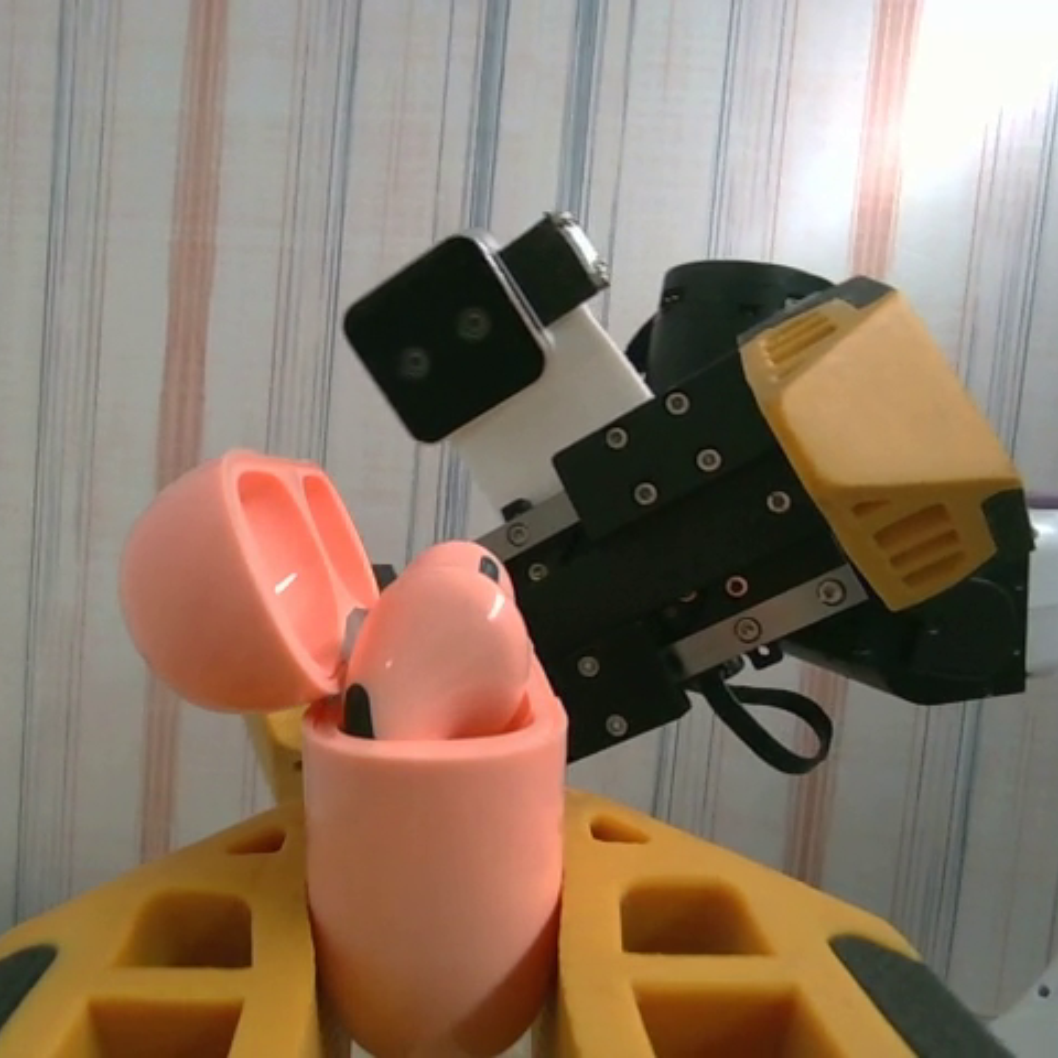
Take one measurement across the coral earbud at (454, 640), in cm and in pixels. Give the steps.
True size ≈ 1.4 cm
Edges: (355, 640), (527, 640)
Size in pixels = 527 - 355 = 172 px
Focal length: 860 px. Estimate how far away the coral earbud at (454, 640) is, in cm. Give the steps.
Distance from the camera = focal length · true size / size in pixels = 860 · 1.4 / 172 = 7.0 cm
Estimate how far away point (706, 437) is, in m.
0.195
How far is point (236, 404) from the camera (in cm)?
69.4
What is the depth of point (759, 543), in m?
0.193
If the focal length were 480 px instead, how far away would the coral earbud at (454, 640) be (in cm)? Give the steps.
Distance from the camera = focal length · true size / size in pixels = 480 · 1.4 / 172 = 3.9 cm
